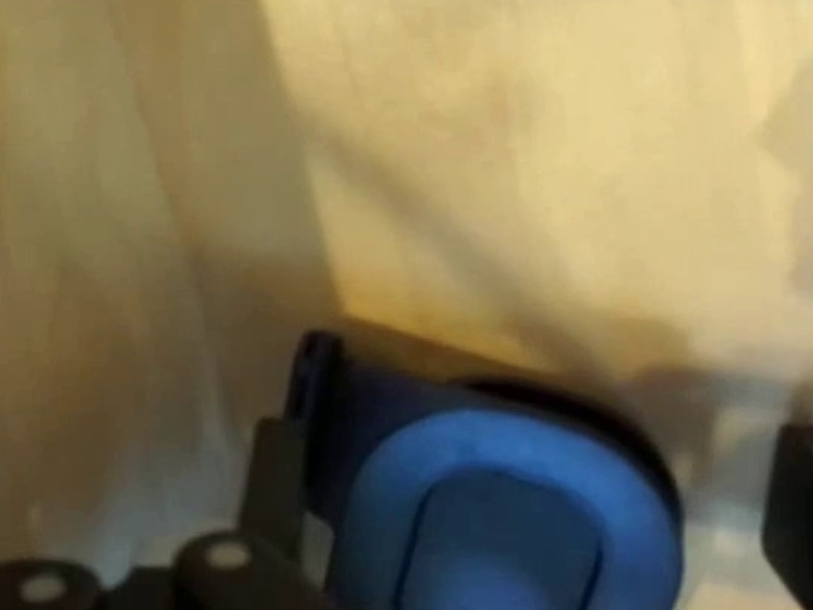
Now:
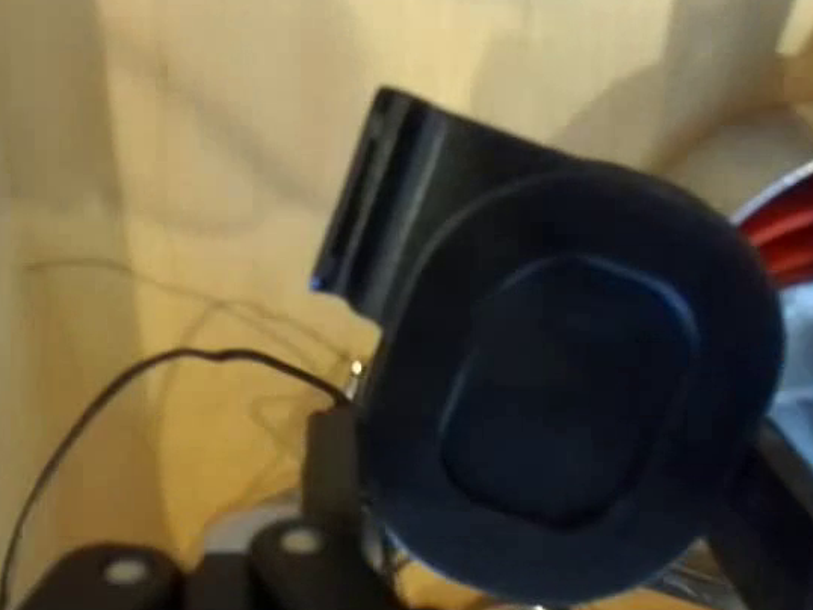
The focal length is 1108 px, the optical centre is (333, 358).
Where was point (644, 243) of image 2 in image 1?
moved
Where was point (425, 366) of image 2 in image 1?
moved
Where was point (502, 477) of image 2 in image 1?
moved
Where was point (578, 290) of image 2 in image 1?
moved
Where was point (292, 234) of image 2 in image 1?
hidden
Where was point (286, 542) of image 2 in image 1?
on the gripper
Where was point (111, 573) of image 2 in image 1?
on the gripper
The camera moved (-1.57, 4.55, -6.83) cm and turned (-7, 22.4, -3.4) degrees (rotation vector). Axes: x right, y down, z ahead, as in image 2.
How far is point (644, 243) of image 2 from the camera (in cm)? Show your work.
Match in image 1: it moved, so can't triangulate
Depth ≈ 14.2 cm
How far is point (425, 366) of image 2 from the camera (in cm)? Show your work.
Match in image 1: it moved, so can't triangulate
Depth ≈ 14.9 cm
